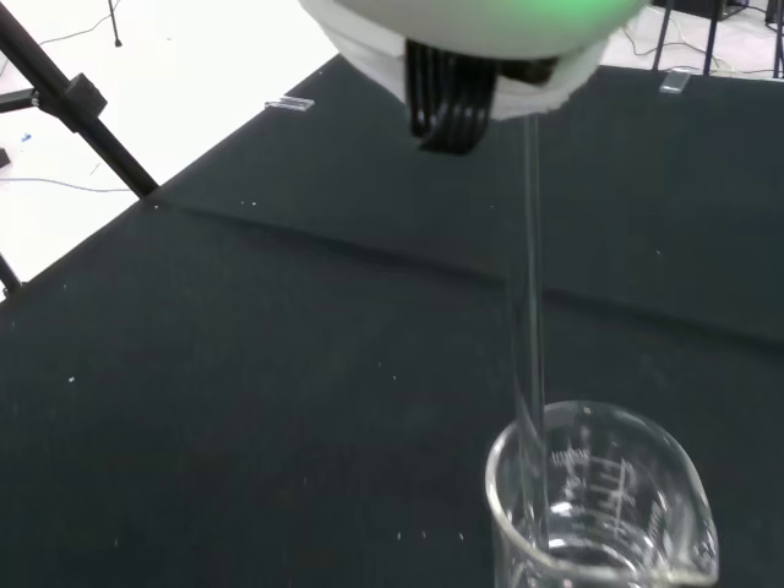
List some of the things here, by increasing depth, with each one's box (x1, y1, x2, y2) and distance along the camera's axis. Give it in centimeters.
clear glass beaker: [485, 402, 718, 588]; 28.0 cm
black tripod: [0, 2, 158, 293]; 57.6 cm

